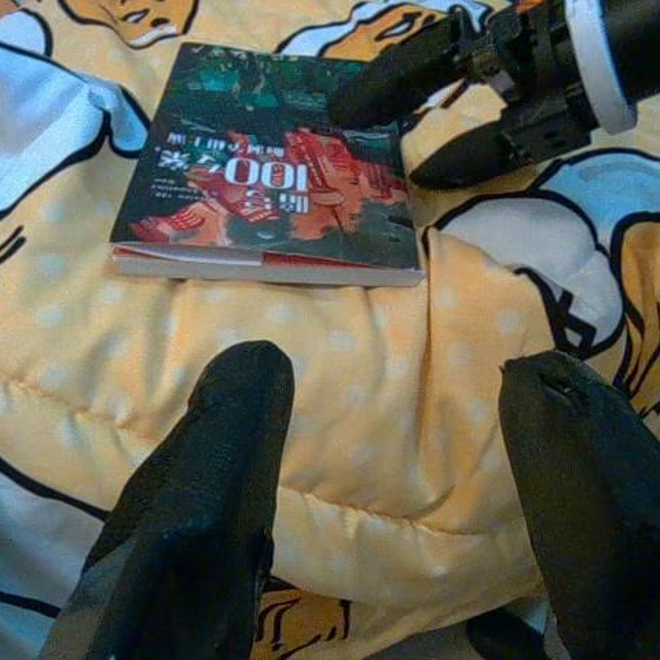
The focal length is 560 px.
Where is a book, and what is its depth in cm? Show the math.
Pixel: (250, 189)
Opposite edges: (139, 158), (402, 171)
Span in the image = sqrt((402 - 139)^2 + (171 - 158)^2) = 263 px
True span ≈ 13.5 cm
Distance = focal length * true span / span in the image = 560 * 13.5 / 263 = 28.7 cm
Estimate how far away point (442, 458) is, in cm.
26.3
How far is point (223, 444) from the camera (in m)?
0.070
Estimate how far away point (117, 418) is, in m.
0.216
